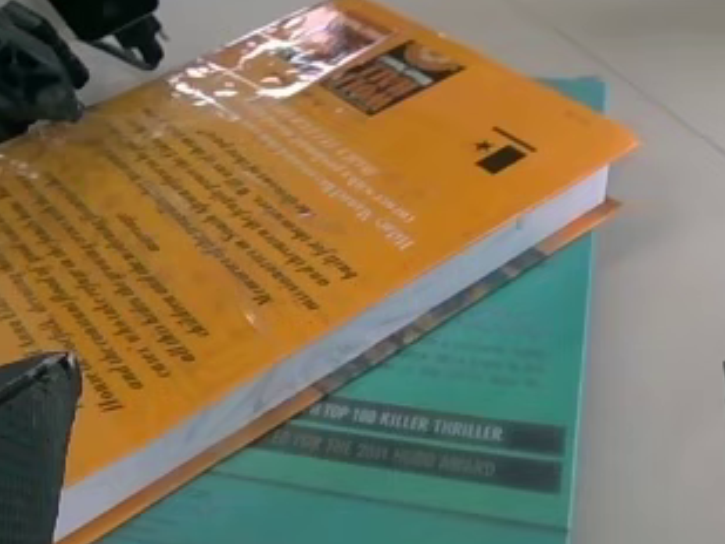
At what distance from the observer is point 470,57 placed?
358 millimetres

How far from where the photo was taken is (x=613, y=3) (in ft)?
1.608

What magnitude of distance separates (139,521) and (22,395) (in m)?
0.178

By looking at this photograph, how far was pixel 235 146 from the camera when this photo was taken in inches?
13.00

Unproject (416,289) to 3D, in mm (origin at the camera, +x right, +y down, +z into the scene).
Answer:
(16, 5, 273)

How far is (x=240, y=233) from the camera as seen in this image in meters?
0.291

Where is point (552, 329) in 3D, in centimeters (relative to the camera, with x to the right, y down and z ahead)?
(5.8, 1.8, 28.7)

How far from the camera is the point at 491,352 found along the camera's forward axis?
283mm

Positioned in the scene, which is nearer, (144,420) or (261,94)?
(144,420)

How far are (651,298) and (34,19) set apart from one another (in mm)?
271

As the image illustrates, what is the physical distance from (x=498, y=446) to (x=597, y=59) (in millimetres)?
258

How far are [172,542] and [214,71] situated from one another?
0.198 metres

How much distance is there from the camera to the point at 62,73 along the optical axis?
383mm

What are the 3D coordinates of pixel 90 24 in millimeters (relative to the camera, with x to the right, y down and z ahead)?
(-116, -106, 392)

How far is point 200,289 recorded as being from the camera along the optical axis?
27.2 cm

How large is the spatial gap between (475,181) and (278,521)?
0.408 feet

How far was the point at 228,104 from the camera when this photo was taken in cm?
35.3

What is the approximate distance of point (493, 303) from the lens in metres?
0.299

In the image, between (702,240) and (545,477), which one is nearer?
(545,477)

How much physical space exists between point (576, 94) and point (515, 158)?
83mm

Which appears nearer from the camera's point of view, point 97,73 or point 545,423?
point 545,423
